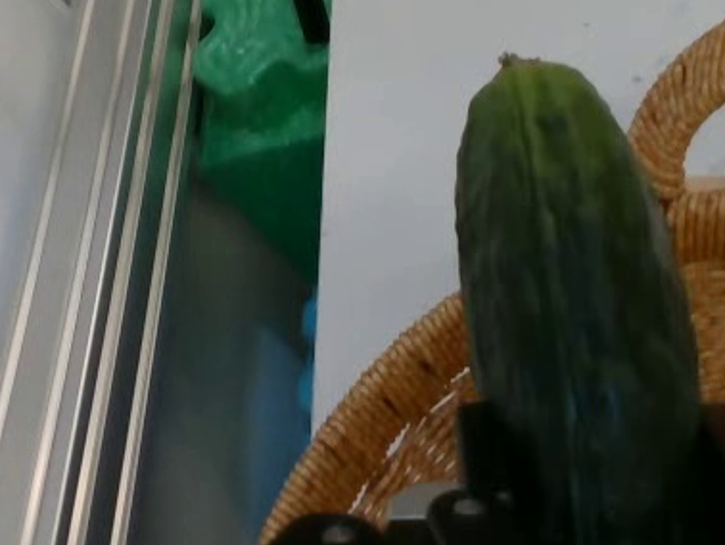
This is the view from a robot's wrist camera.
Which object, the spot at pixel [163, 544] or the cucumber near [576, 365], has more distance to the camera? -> Between the spot at pixel [163, 544] and the cucumber near [576, 365], the more distant from the lens is the spot at pixel [163, 544].
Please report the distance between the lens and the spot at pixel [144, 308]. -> In camera coordinates, the spot at pixel [144, 308] has a depth of 60.8 centimeters.
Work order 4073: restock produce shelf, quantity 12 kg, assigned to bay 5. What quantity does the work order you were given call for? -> The work order calls for 12 kg.
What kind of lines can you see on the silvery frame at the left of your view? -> Long, straight parallel ridges run along its length.
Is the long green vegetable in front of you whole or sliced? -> It looks whole
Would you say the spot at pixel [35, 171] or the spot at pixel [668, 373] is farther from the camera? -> Comparing how far the spot at pixel [35, 171] and the spot at pixel [668, 373] are from the camera, the farther is the spot at pixel [35, 171].
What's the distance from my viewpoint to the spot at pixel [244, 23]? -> The camera depth at the spot at pixel [244, 23] is 67.8 centimeters.
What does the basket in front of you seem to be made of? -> It seems to be made of woven wicker or a similar natural fibre.
